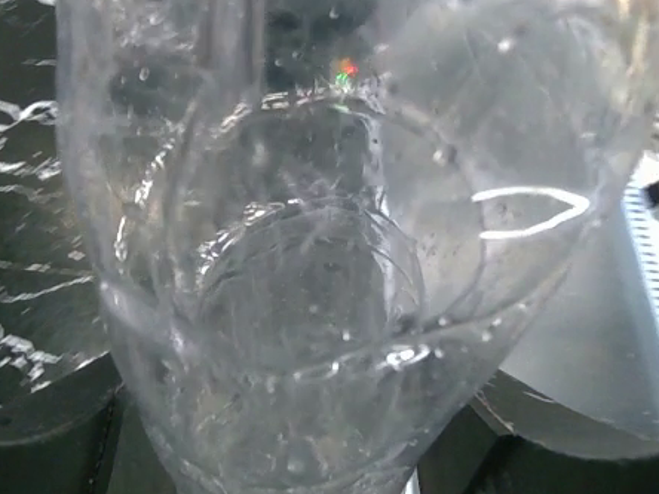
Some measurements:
Next, the distance between point (530, 399) and point (655, 376). Answer in cm. Just the number.

62.9

Which is closer to where the photo was taken from, point (530, 399) or point (624, 324)?

point (530, 399)

Can you estimate how far point (603, 373) is from point (36, 346)? Answer in cm. Just the number.

52.4

Is the separation between point (36, 346) and the camera under 20 centimeters?

no

Along the viewing direction, how far away is point (48, 258)? Answer in cm. Just the number.

40.8

